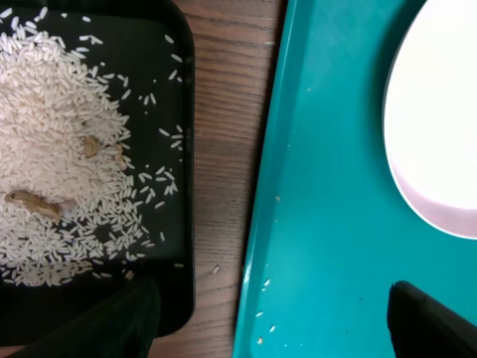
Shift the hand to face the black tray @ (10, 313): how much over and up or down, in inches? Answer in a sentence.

Adjust 6.4 inches to the left and 3.5 inches down.

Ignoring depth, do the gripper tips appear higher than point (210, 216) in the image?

No.

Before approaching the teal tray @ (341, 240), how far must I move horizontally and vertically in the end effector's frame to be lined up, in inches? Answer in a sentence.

The in-plane displacement from the gripper axis to the teal tray @ (341, 240) amounts to 1.9 inches to the right and 2.7 inches down.

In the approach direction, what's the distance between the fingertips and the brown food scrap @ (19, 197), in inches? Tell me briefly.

Approximately 3.6 inches.

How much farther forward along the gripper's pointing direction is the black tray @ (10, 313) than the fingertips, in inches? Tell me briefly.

2.7 inches forward.

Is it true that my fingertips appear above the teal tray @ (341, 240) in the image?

No.

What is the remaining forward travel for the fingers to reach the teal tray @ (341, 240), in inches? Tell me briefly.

Roughly 4.7 inches ahead of the tips.

